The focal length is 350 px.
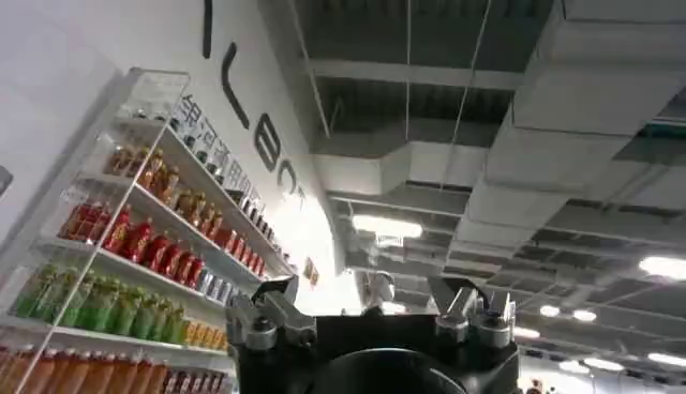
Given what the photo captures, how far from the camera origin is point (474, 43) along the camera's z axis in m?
2.87

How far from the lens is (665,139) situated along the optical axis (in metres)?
2.95

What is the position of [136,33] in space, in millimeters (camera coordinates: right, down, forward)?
(-995, -800, 1641)

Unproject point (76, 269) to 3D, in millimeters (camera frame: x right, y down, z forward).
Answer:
(-1060, 265, 1358)

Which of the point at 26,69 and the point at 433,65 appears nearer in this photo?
the point at 26,69

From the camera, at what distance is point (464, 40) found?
2900mm

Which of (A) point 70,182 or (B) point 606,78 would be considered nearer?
(A) point 70,182

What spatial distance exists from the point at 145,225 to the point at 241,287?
1.42 meters

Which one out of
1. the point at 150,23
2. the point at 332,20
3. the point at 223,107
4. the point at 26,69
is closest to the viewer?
the point at 26,69

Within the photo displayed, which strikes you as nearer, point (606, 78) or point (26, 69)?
point (26, 69)

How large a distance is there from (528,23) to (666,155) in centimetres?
160.9

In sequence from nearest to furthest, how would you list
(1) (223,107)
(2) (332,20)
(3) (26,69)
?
1. (3) (26,69)
2. (1) (223,107)
3. (2) (332,20)

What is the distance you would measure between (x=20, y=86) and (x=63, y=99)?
14.6 cm

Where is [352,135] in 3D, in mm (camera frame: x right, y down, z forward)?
(74, -800, 4207)

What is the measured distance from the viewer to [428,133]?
3855mm

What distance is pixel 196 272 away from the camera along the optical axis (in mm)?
2037

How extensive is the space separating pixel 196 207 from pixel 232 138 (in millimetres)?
757

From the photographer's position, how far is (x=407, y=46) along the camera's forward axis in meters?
3.05

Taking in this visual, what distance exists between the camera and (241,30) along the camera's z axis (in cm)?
250.9

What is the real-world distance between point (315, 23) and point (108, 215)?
2823 mm

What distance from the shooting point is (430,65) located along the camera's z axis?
2.92m

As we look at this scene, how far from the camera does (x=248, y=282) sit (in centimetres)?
281.7

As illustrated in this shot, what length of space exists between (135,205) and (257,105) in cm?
154.7
